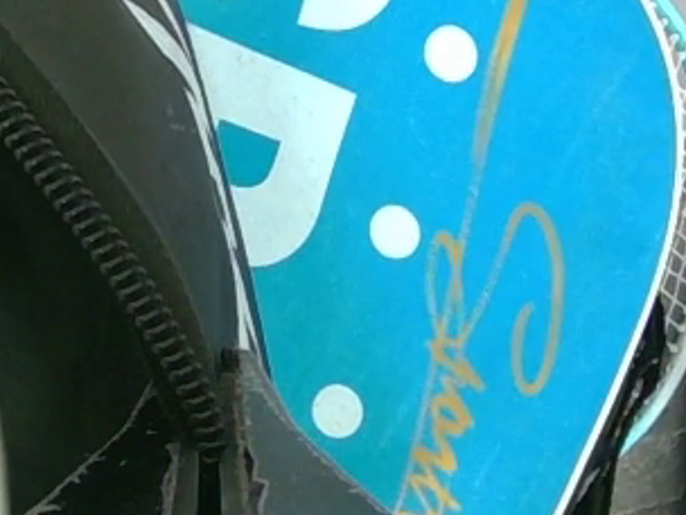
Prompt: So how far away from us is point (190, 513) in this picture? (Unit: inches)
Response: 3.3 in.

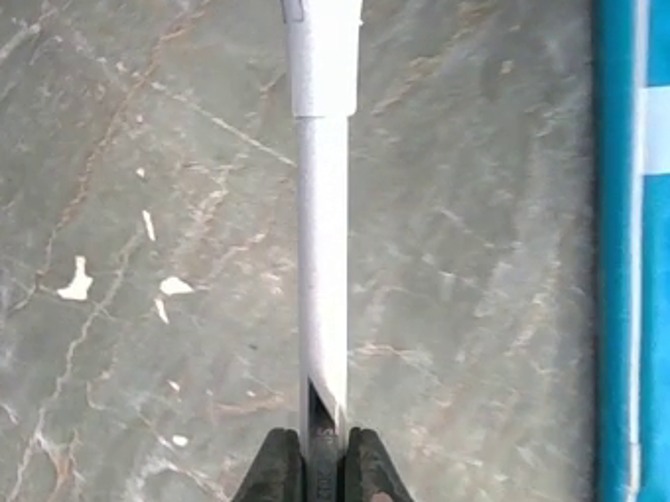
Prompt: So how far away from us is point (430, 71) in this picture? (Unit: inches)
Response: 9.9 in.

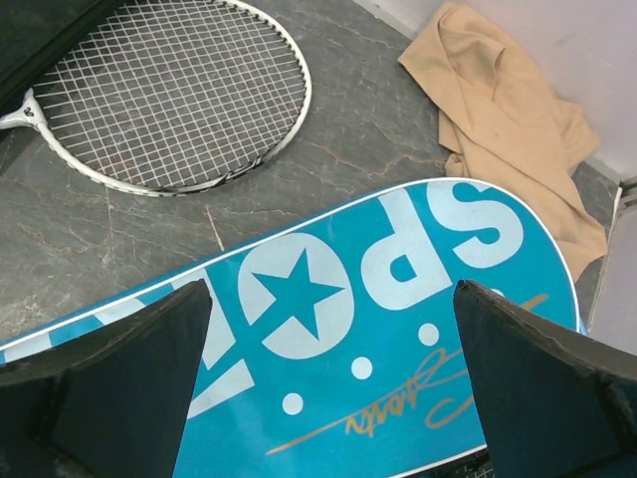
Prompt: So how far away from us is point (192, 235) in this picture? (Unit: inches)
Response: 14.5 in.

